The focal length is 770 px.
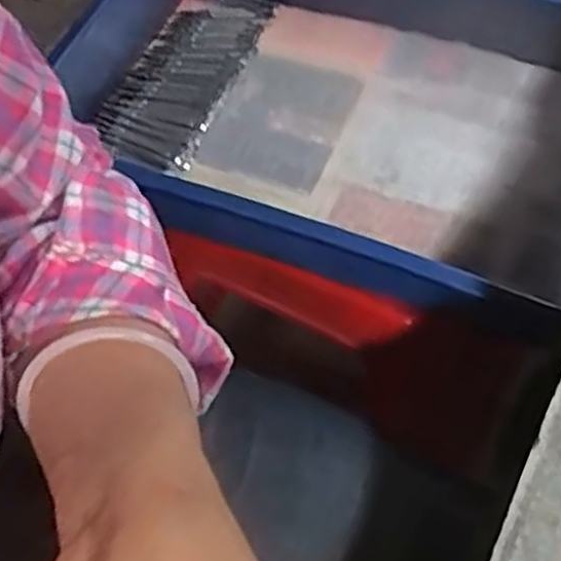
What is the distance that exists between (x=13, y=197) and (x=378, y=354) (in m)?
0.628

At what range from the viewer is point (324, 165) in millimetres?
608

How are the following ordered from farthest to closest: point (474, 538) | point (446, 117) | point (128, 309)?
point (446, 117) > point (474, 538) > point (128, 309)

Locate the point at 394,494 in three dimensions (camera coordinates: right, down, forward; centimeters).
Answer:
(8.5, 15.9, 56.5)

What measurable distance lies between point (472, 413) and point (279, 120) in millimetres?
415

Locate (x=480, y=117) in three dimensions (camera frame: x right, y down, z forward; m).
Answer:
(0.161, -0.131, 0.601)

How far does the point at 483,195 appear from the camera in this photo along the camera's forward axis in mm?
572

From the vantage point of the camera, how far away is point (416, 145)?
0.603 m

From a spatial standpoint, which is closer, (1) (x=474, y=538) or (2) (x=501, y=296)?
(2) (x=501, y=296)

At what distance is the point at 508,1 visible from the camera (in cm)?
59.4

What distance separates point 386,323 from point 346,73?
223mm

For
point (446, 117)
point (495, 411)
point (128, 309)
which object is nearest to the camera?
point (128, 309)

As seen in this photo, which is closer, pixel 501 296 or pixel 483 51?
pixel 501 296

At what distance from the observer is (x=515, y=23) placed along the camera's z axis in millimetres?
606

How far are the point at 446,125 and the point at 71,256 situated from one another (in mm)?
373

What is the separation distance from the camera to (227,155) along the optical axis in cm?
62.4

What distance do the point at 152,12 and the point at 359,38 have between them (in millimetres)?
190

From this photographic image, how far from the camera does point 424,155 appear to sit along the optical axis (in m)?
0.597

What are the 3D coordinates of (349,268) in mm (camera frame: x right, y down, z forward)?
(48, -8, 520)

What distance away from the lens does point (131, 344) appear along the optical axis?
0.290 metres

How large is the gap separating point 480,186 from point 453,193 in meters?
0.021

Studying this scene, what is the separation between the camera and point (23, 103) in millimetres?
310

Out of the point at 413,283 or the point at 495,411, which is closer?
the point at 413,283
